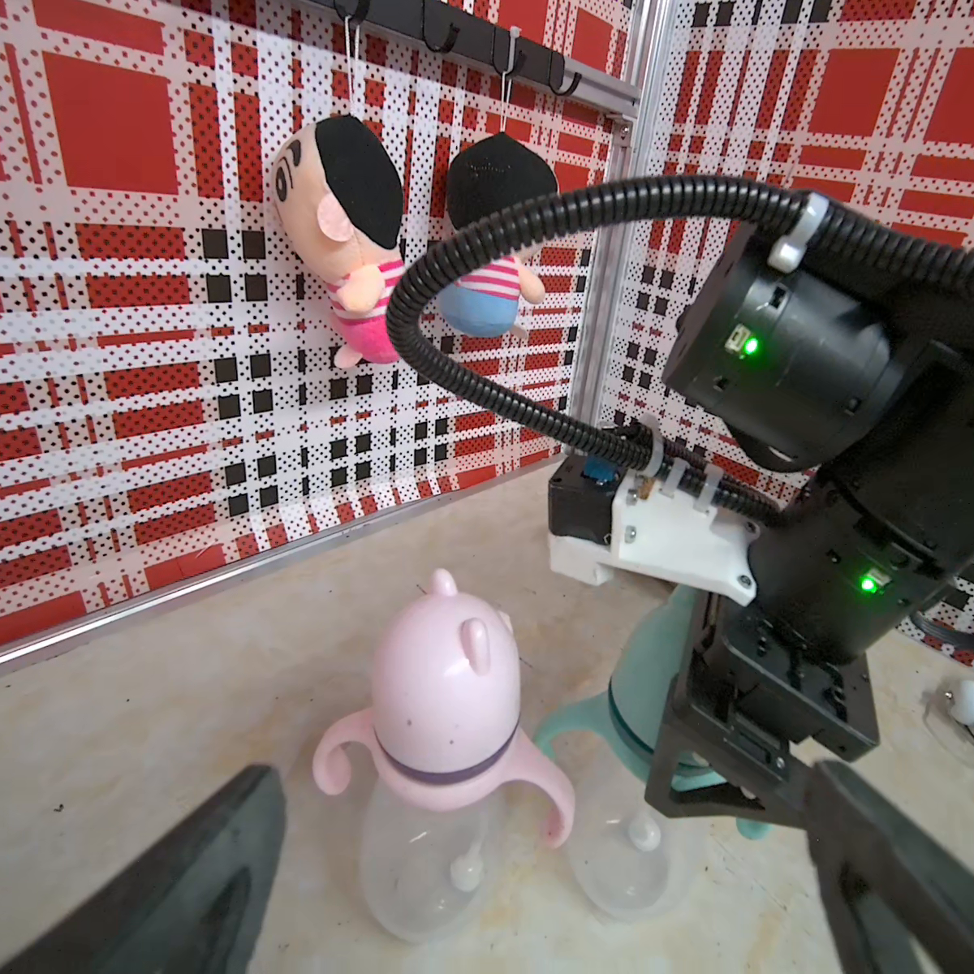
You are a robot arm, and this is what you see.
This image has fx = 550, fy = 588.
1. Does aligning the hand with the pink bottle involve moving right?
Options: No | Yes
No
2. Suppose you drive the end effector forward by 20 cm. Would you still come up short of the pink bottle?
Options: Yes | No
No
